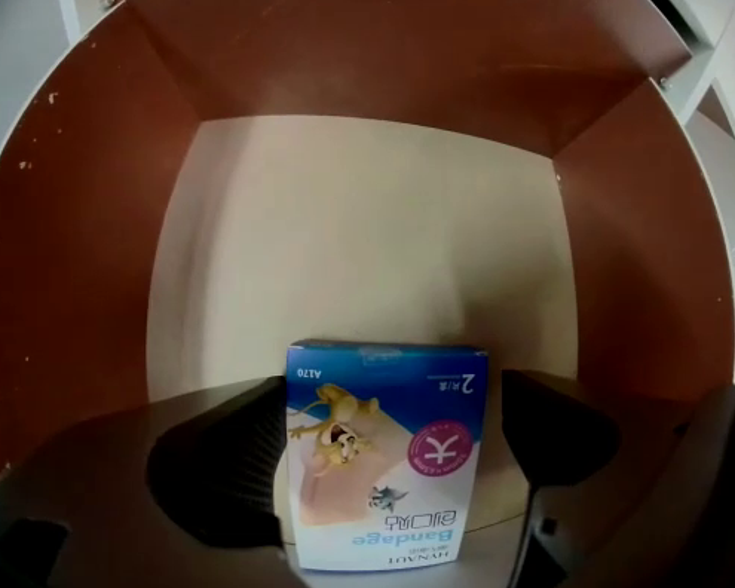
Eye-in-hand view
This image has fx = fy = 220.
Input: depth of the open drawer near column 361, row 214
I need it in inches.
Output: It's 4.7in away.
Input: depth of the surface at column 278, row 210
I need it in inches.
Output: It's 4.8in away.
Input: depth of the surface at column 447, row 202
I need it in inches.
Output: It's 4.7in away.
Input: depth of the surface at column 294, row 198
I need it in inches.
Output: It's 4.8in away.
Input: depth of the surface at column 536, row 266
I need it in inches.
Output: It's 4.5in away.
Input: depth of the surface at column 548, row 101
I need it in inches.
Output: It's 2.9in away.
